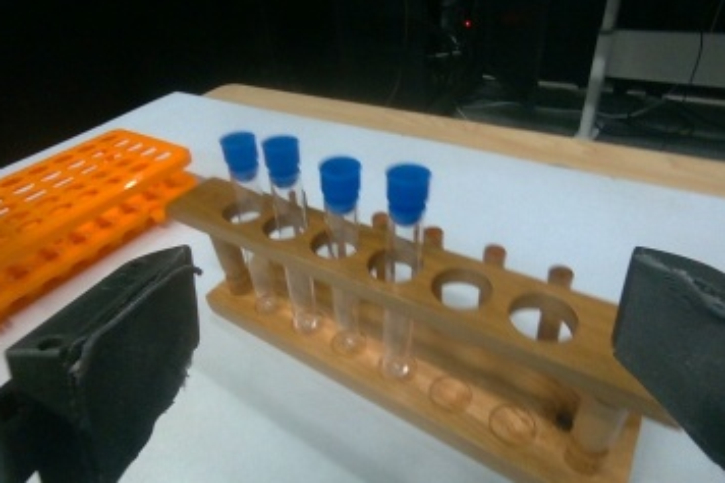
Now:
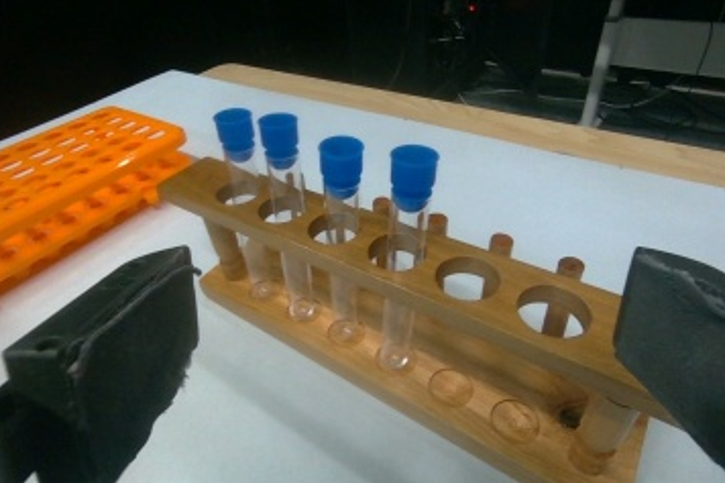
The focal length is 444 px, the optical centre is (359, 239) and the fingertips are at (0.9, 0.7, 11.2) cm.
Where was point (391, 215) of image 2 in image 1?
[388, 230]
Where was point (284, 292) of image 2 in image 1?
[288, 305]
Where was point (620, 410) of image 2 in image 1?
[608, 411]
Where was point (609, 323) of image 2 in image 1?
[598, 326]
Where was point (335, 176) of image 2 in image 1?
[334, 194]
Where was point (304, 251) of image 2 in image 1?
[307, 265]
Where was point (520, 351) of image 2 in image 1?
[514, 357]
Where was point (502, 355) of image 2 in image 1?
[498, 362]
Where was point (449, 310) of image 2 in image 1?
[445, 319]
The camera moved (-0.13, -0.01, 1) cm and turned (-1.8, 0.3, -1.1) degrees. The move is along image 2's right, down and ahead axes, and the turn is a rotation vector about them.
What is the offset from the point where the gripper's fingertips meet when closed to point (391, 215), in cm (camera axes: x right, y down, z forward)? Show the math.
Match in image 1: (388, 230)
Lens distortion: small
Corrected for the turn = (388, 230) rotated by (1.8, -0.3, 1.1) degrees = (386, 217)
Parallax in x = 386 − 391 = -5 px, too small to triangulate
Depth by eye ≈ 16.4 cm
Right of the camera = (x − centre x) × depth ÷ focal length = (391 − 359) × 16.4 ÷ 444 = 1.2 cm
Down from the camera = (y − centre y) × depth ÷ focal length = (215 − 239) × 16.4 ÷ 444 = -0.9 cm
From the fingertips = (right, down, depth) − fingertips = (1.2, -0.9, 16.4) − (0.9, 0.7, 11.2) = (0.3, -1.6, 5.2) cm
Would closing now pinch that exact spot? no
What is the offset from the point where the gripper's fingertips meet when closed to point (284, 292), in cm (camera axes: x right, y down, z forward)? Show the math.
Match in image 1: (288, 305)
Lens distortion: small
Corrected for the turn = (288, 305) rotated by (1.8, -0.3, 1.1) degrees = (285, 289)
Parallax in y = 289 − 292 = -3 px, too small to triangulate
Depth by eye ≈ 26.0 cm
Right of the camera = (x − centre x) × depth ÷ focal length = (284 − 359) × 26.0 ÷ 444 = -4.4 cm
Down from the camera = (y − centre y) × depth ÷ focal length = (292 − 239) × 26.0 ÷ 444 = 3.1 cm
From the fingertips = (right, down, depth) − fingertips = (-4.4, 3.1, 26.0) − (0.9, 0.7, 11.2) = (-5.3, 2.4, 14.8) cm
Would closing now pinch that exact spot? no
